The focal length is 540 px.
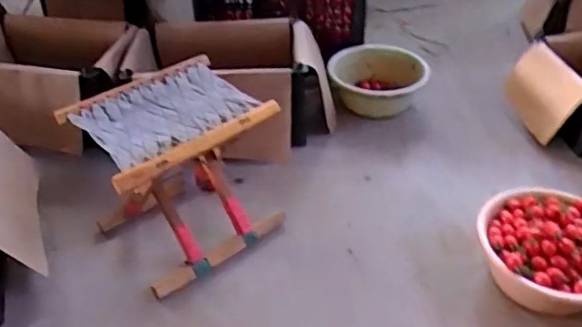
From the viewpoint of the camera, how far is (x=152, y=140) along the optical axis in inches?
34.56

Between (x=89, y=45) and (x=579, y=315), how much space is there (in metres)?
1.275

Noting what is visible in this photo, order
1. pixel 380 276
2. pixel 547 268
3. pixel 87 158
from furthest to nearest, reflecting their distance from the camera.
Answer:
pixel 87 158
pixel 380 276
pixel 547 268

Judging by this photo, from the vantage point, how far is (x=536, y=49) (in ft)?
4.326

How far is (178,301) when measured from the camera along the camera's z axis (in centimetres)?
98.5

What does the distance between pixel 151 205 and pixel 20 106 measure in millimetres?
410

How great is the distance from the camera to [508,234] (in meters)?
0.940

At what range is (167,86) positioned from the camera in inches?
39.15

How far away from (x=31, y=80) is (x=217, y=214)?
51.5 centimetres

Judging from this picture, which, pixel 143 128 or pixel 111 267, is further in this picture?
pixel 111 267

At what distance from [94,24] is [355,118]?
71.6 cm

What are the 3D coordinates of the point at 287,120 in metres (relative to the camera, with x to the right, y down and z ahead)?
(-0.007, -0.097, 1.218)

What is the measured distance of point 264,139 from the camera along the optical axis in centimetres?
124.7

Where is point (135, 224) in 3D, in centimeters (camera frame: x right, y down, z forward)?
(-31.1, 12.1, 109.0)

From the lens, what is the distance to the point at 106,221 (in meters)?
1.109

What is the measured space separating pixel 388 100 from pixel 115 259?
2.399 feet

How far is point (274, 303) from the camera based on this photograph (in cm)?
96.9

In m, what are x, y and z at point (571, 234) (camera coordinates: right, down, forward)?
(0.467, 0.117, 0.904)

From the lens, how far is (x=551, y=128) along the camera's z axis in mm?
1238

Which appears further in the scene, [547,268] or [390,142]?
[390,142]

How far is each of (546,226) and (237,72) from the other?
0.696 meters

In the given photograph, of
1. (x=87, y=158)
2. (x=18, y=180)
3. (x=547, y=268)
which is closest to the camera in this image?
(x=547, y=268)

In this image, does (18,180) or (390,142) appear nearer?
(18,180)
